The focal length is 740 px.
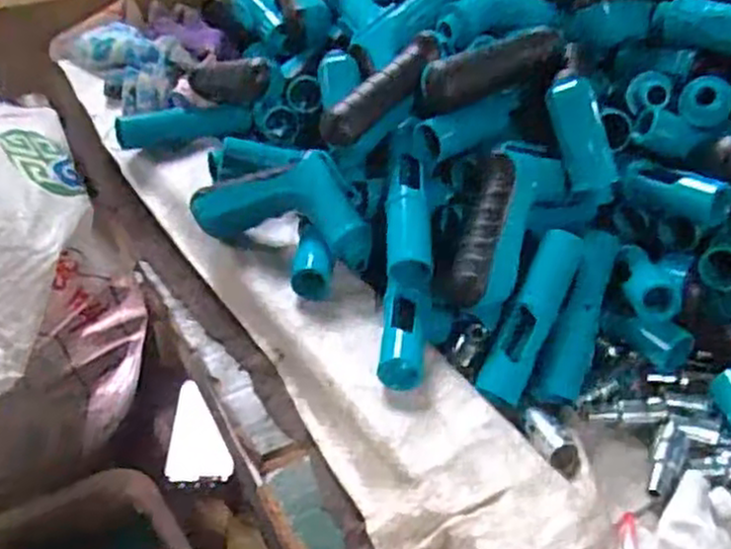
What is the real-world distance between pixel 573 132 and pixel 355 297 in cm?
18.7

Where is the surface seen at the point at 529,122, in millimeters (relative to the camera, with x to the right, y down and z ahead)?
(119, -109, 536)

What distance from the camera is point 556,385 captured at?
0.478m

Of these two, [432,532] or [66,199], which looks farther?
[66,199]

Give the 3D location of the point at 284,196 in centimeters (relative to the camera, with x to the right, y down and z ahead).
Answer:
(-5.9, -5.6, 53.8)

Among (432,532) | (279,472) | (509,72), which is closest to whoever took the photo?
(432,532)

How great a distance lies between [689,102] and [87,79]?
22.41 inches

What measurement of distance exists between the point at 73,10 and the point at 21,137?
22.4 centimetres

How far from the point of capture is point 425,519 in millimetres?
404

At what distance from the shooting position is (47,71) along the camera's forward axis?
31.44 inches

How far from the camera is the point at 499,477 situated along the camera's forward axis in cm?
42.0

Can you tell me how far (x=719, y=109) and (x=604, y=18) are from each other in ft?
0.343

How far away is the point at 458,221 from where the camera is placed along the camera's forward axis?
516 mm

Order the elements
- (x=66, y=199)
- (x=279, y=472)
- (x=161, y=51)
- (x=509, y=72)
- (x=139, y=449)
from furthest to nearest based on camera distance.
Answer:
(x=139, y=449), (x=161, y=51), (x=66, y=199), (x=509, y=72), (x=279, y=472)

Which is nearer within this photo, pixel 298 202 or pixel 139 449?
pixel 298 202

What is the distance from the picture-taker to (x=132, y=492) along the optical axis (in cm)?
72.4

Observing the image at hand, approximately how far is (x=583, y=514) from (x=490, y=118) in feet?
0.894

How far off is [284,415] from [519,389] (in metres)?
0.154

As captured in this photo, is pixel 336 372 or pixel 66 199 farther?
pixel 66 199

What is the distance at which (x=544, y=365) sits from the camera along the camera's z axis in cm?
47.8

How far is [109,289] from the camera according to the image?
0.717 metres

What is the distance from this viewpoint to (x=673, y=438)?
1.558 feet

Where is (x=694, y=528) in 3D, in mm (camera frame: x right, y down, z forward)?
(177, 137, 399)
